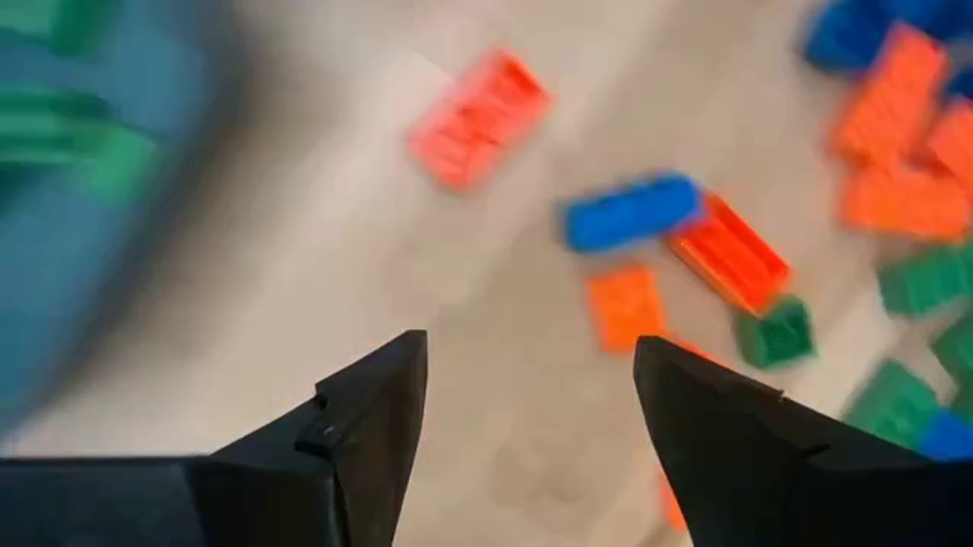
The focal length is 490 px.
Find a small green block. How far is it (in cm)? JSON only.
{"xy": [928, 280], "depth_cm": 27.7}
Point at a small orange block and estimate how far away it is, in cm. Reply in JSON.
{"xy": [624, 297], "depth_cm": 25.5}
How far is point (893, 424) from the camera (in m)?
0.29
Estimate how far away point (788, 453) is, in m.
0.06
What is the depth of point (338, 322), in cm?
25.7
